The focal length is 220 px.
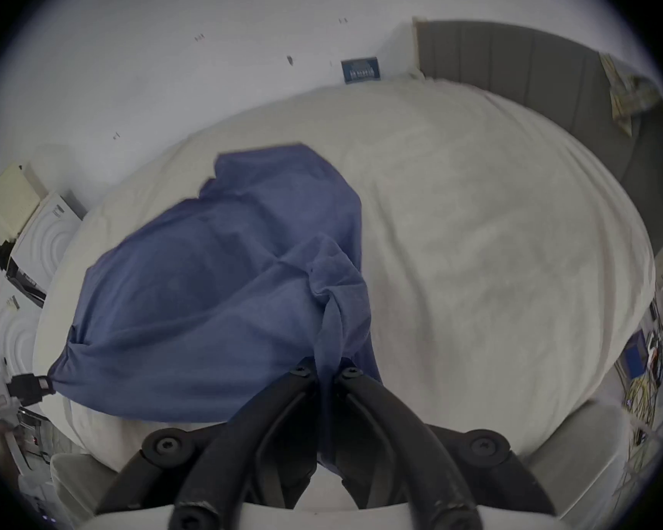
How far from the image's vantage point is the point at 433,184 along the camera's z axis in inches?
9.84

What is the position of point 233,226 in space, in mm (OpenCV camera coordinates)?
(-124, -49, 257)

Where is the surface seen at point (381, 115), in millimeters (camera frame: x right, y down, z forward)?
(111, -327, 396)

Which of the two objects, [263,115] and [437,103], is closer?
[437,103]

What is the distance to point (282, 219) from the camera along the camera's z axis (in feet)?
0.805

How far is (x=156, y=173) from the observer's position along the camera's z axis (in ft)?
1.796

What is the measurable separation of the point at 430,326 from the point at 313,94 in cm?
89.1

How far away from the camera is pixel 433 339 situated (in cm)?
15.6

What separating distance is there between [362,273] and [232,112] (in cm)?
106.9

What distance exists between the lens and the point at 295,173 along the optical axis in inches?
11.48

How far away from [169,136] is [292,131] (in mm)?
877

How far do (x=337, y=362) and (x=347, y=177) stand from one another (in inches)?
9.84

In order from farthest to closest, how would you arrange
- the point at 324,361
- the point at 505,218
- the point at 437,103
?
1. the point at 437,103
2. the point at 505,218
3. the point at 324,361

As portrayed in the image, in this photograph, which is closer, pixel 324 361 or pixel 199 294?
pixel 324 361

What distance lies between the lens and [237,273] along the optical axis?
22.4cm

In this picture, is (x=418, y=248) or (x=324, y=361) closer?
(x=324, y=361)

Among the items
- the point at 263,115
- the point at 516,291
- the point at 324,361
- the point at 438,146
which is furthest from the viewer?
the point at 263,115

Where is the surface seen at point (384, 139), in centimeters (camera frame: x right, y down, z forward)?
(9.2, -21.7, 32.9)

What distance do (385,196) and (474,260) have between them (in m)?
0.128

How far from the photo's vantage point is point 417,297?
17.8 cm

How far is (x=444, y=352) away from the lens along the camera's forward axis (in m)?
0.149

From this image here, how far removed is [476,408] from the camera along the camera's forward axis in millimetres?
118

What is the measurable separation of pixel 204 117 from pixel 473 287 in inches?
47.11
